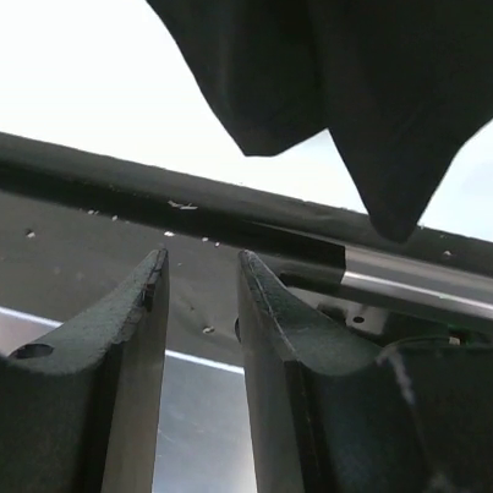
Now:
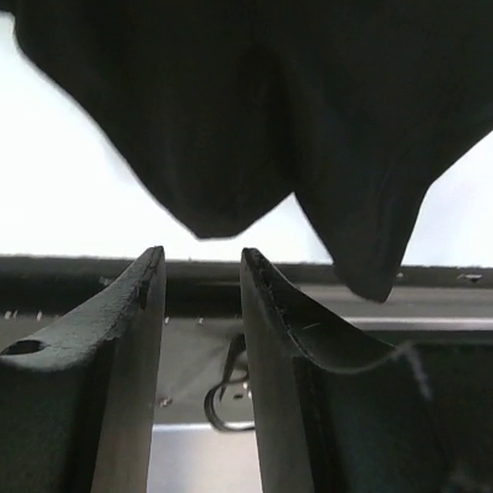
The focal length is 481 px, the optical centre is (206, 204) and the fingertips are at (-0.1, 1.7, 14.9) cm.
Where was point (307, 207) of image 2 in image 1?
[340, 146]
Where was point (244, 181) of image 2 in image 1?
[286, 100]
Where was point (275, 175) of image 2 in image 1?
[314, 105]
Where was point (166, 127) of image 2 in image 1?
[226, 45]
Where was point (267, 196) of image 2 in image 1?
[305, 123]
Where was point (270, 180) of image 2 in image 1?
[310, 109]
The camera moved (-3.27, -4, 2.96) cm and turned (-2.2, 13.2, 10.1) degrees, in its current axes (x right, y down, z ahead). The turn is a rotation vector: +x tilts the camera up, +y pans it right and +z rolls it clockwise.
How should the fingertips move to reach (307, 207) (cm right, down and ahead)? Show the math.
Same point in image 1: (340, 146)
Lens distortion: small
With the camera's turn undone = (340, 146) rotated by (2.2, -13.2, -10.1) degrees = (214, 117)
Parallax in x = 214 - 307 = -93 px
Pixels from centre = 214 - 206 = 8 px
Depth = (focal length * move right - pixels from centre * move ahead) / parallax = (481 * (-3.27) - 8 * 2.96) / (-93) = (-1572.87 - 23.68) / (-93) = -1596.55 / (-93) = 17.2 cm
Right of the camera = (x - centre x) * depth / focal length = (307 - 206) * 17.2 / 481 = 3.6 cm
Down from the camera = (y - centre y) * depth / focal length = (207 - 204) * 17.2 / 481 = 0.1 cm
Offset = (right, down, depth) - fingertips = (3.6, 0.1, 17.2) - (-0.1, 1.7, 14.9) = (3.7, -1.6, 2.3) cm
Between the fingers? no
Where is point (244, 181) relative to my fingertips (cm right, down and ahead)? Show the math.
Same point in image 1: (286, 100)
Lens distortion: small
With the camera's turn undone = (286, 100) rotated by (2.2, -13.2, -10.1) degrees = (154, 79)
Parallax in y = 79 - 181 = -102 px
Pixels from centre = 79 - 204 = -125 px
Depth = (focal length * move down - pixels from centre * move ahead) / parallax = (481 * (-4) - (-125) * 2.96) / (-102) = (-1924 - (-370)) / (-102) = -1554 / (-102) = 15.2 cm
Right of the camera = (x - centre x) * depth / focal length = (244 - 206) * 15.2 / 481 = 1.2 cm
Down from the camera = (y - centre y) * depth / focal length = (181 - 204) * 15.2 / 481 = -0.7 cm
Offset = (right, down, depth) - fingertips = (1.2, -0.7, 15.2) - (-0.1, 1.7, 14.9) = (1.3, -2.4, 0.3) cm
Between the fingers? no
